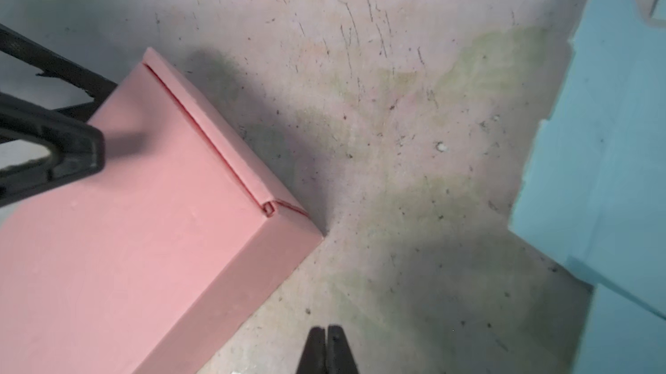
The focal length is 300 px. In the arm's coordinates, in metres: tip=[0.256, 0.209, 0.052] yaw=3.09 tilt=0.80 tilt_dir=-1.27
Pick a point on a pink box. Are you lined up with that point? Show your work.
Pink box: at (130, 266)
Going straight down, the gripper lands at: (349, 318)
Error right in the image: about -0.077 m
Error up in the image: about 0.021 m
Image right, in the arm's axes = (cos(yaw), sin(yaw)) = (cos(3.09), sin(3.09)) = (-0.999, 0.052)
Image up, in the arm's axes = (-sin(yaw), cos(yaw)) = (-0.052, -0.999)
Move = error right * image right + error up * image up = -0.077 * (-0.999, 0.052) + 0.021 * (-0.052, -0.999) = (0.076, -0.025) m
Target = tip + move = (0.256, 0.209) + (0.076, -0.025) = (0.332, 0.184) m
Distance to move = sqrt(0.076^2 + (-0.025)^2) = 0.080 m
Lined up (within 0.02 m)? 0.080 >= 0.02, so no
